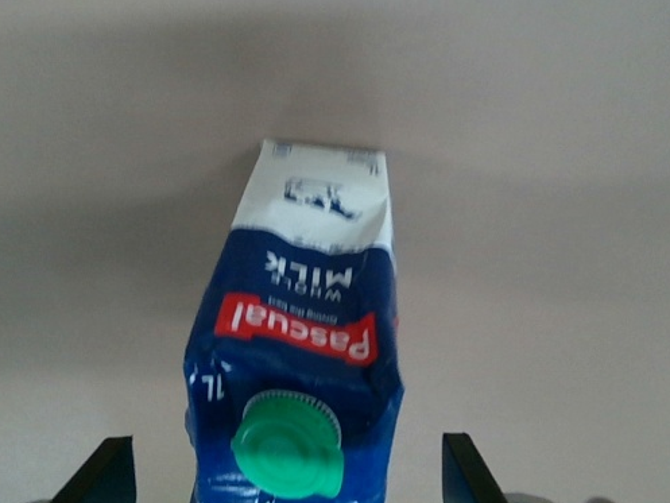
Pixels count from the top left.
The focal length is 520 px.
the depth at point (138,290) in inches? Use a full sentence.
=> The z-distance from the camera to point (138,290) is 14.4 inches.
Give me the range from the camera to point (221,389). Answer in inches. Use a full sentence.
=> The camera depth at point (221,389) is 6.4 inches.
Tell me the distance between the camera and point (488,436). Answer in inches. Use a full sentence.
=> In this image, the depth of point (488,436) is roughly 17.2 inches.
Estimate the extra distance from the camera to point (74,328) compared with point (368,385). Answer in inches. Use a full sentence.
=> The depth of point (74,328) exceeds that of point (368,385) by 8.7 inches.
Guess how far point (278,416) is from the lens. Answer in inches. Use a full sentence.
=> The distance between the lens and point (278,416) is 6.0 inches.
Work out how far point (34,340) is from point (138,290). Answer in inches. Use a full sentence.
=> distance from point (34,340) to point (138,290) is roughly 3.9 inches
Guess how far point (34,340) is from the lens. Answer in inches. Use a full sentence.
=> The estimated depth of point (34,340) from the camera is 15.3 inches.
